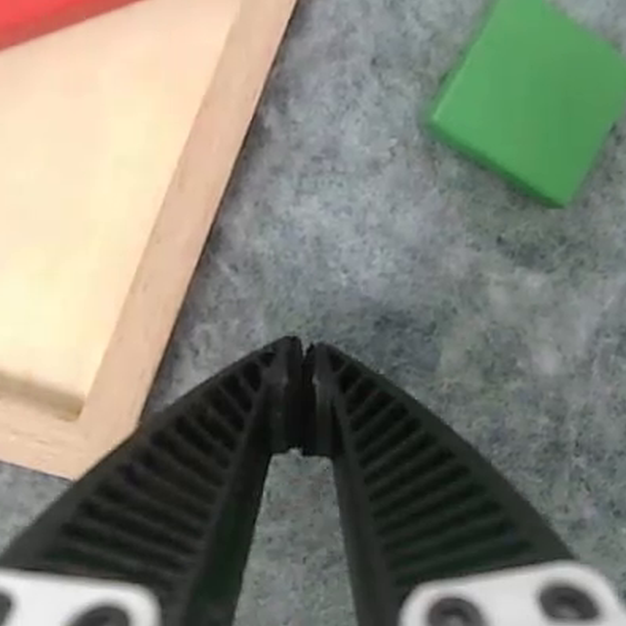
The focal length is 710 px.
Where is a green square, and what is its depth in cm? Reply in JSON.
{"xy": [533, 94], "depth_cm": 15.3}
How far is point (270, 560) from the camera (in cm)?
14.3
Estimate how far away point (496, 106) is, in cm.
15.1
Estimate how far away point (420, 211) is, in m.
0.155
